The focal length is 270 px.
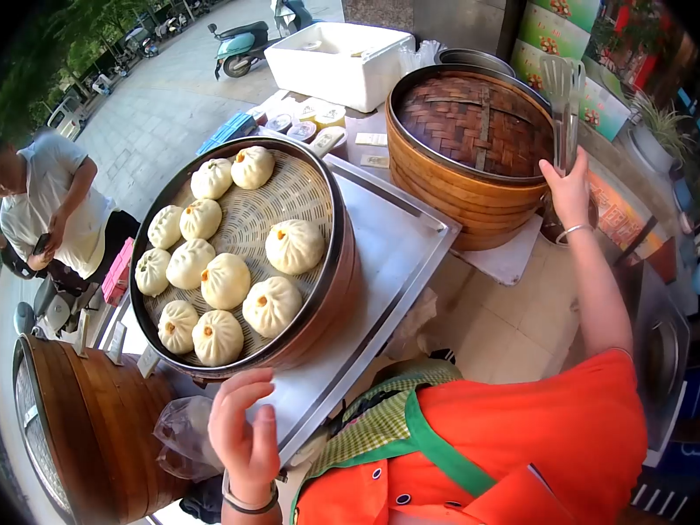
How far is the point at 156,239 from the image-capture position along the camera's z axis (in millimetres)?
400

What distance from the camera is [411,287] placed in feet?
1.609

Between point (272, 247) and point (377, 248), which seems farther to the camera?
point (377, 248)

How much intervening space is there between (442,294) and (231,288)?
3.934 ft

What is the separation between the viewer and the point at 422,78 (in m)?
0.532

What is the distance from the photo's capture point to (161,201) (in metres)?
0.432

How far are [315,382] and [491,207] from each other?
479 mm

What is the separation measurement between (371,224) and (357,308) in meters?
0.175

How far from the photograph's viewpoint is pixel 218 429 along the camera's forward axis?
0.543ft

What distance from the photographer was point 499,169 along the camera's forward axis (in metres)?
0.417

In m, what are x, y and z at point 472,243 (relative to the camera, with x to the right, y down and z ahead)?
(0.301, -0.049, 0.613)

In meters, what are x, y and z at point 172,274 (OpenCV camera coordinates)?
(-0.282, 0.017, 0.360)

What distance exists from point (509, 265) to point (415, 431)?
53.5 centimetres

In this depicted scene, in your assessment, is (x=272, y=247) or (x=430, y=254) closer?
(x=272, y=247)

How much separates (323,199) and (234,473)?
378mm

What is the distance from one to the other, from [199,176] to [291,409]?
0.478m

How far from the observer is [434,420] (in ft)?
0.667

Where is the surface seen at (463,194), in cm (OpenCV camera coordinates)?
(20.4, -12.5, 44.4)

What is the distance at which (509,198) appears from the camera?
40.7cm

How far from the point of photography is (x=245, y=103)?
8.284ft
